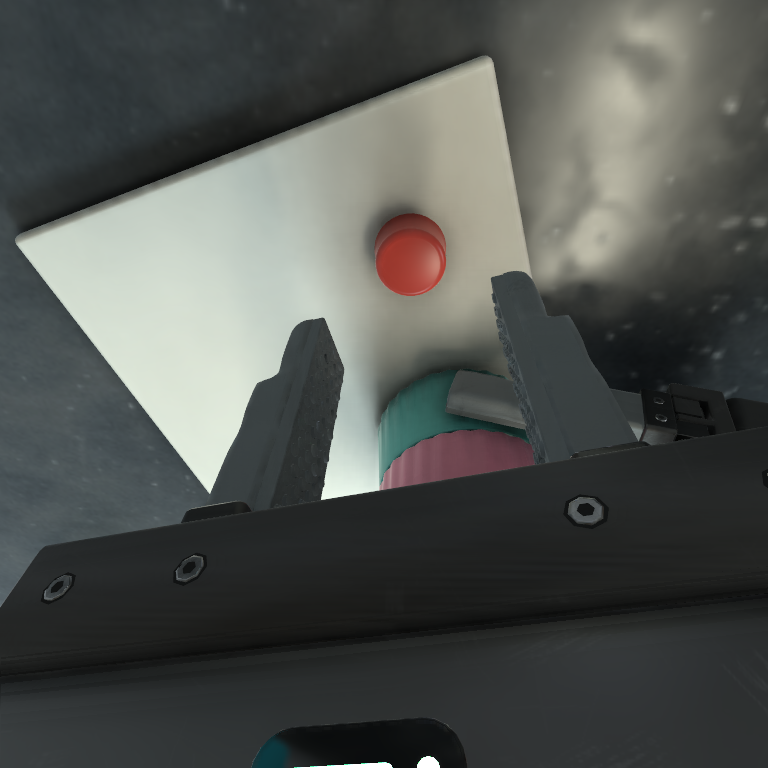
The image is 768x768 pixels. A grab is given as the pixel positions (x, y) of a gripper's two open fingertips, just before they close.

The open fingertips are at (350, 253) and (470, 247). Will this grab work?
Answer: Yes

